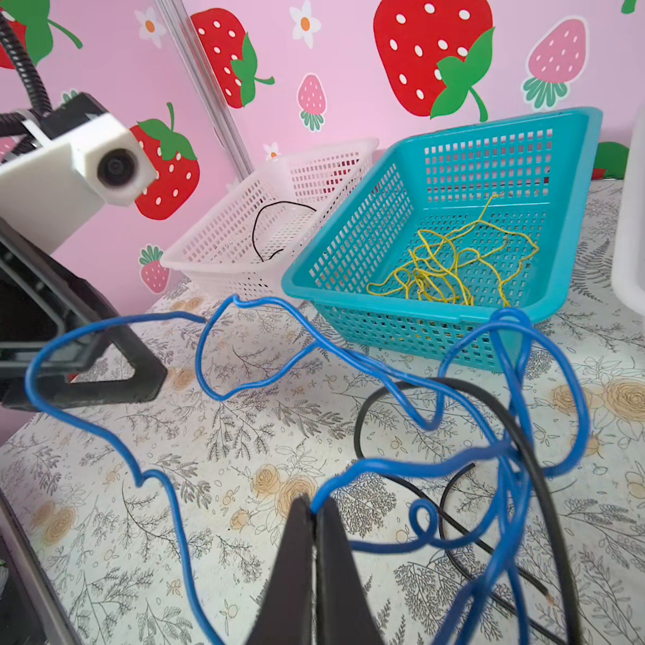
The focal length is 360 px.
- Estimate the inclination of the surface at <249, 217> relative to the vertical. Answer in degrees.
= 11
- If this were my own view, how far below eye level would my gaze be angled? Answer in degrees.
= 38
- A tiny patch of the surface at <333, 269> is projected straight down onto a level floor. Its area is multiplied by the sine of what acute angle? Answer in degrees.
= 13
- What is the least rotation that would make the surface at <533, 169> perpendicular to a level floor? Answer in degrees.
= 10
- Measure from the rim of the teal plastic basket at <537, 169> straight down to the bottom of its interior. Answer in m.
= 0.10
